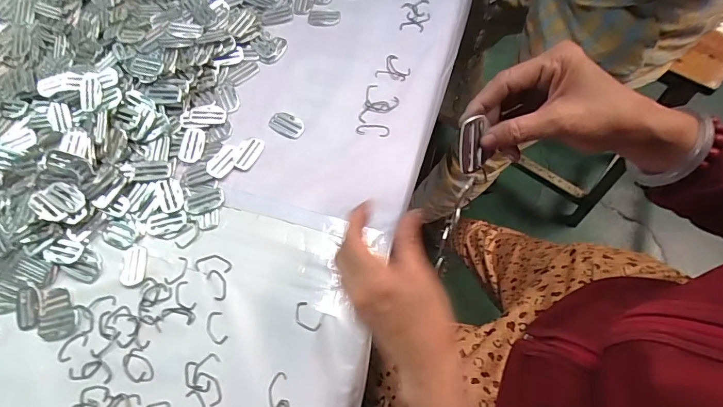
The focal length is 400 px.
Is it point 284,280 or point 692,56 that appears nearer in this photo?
point 284,280

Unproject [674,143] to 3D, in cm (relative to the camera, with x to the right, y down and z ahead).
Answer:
(22.3, -4.3, 28.8)

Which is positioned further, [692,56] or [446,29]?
[692,56]

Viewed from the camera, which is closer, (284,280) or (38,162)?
(284,280)

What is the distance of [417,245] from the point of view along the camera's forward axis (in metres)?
0.32

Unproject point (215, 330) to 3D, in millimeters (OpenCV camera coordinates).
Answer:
(-154, 134, 427)

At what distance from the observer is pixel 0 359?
437 millimetres

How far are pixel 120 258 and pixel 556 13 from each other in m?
0.77

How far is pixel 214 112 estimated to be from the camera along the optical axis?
1.738 ft

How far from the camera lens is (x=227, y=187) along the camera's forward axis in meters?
0.49

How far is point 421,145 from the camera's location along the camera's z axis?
0.50 meters

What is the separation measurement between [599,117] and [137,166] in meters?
0.49

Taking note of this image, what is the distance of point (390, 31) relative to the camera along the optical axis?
568 millimetres

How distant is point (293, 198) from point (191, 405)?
23.6cm

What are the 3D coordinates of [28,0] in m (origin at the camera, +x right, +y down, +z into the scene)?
(-0.520, -0.315, 0.631)

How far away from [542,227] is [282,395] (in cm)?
106.4

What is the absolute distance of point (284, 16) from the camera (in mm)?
592

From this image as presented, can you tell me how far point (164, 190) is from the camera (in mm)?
490

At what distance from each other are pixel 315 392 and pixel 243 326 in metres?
0.10

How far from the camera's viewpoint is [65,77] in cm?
53.5

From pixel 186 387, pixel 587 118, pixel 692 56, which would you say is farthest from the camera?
pixel 692 56

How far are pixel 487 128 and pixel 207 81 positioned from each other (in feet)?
1.34

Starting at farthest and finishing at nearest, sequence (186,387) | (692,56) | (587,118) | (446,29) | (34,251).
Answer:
(692,56)
(446,29)
(34,251)
(186,387)
(587,118)
